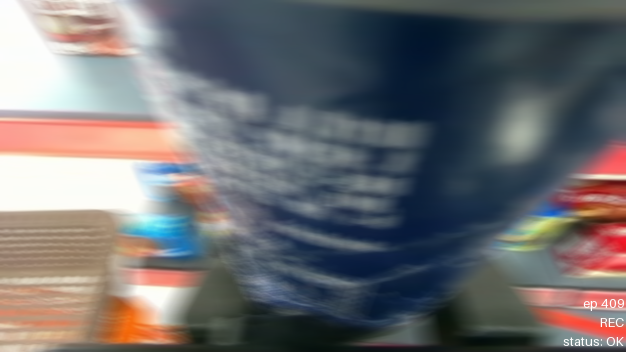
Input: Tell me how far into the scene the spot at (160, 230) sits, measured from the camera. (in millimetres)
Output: 571 mm.
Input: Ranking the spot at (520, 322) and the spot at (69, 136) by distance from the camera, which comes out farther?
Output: The spot at (69, 136).
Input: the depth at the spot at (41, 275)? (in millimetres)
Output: 323 mm.
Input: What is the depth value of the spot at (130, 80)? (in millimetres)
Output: 337 mm.
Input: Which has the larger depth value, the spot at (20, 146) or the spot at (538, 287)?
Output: The spot at (538, 287).
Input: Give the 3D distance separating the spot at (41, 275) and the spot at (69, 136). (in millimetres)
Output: 144 mm.
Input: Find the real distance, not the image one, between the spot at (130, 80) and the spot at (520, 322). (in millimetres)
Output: 380 mm.
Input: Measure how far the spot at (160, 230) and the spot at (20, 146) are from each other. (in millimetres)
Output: 287 mm.
